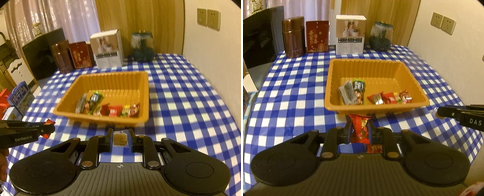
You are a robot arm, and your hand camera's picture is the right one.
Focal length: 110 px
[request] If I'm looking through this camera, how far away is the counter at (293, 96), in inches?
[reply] From the lens, the counter at (293, 96) is about 11.9 inches away.
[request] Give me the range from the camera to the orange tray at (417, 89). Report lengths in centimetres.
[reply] Looking through the camera, the orange tray at (417, 89) is about 31.1 centimetres away.
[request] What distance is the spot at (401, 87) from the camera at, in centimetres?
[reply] The spot at (401, 87) sits 39.1 centimetres from the camera.
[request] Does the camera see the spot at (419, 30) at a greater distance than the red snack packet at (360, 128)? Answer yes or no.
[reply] Yes.
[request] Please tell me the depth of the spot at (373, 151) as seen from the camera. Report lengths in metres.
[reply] The spot at (373, 151) sits 0.222 metres from the camera.
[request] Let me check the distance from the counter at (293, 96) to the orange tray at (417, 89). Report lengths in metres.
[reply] The actual distance between the counter at (293, 96) and the orange tray at (417, 89) is close to 0.383 metres.
